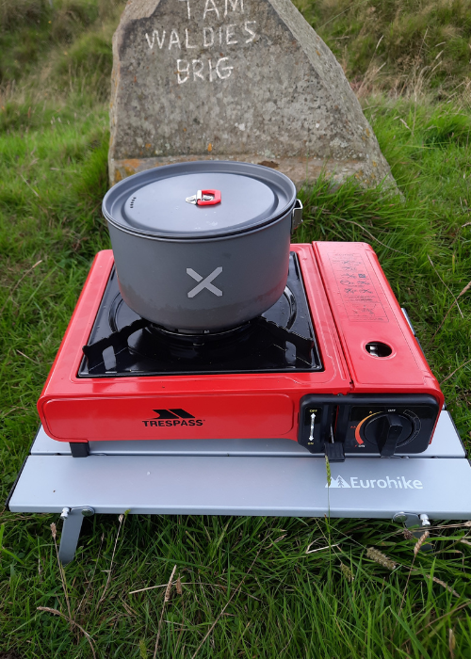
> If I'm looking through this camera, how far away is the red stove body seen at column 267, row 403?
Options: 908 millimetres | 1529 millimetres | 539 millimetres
539 millimetres
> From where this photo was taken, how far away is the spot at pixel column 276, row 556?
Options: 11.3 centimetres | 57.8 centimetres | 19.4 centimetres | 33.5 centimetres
57.8 centimetres
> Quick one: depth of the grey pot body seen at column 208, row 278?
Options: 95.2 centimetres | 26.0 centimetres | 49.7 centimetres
49.7 centimetres
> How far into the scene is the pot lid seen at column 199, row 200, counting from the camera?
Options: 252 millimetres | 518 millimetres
518 millimetres
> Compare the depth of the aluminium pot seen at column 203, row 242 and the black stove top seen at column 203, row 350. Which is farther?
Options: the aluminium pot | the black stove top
the black stove top
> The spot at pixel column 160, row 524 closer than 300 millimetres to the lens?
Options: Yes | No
No
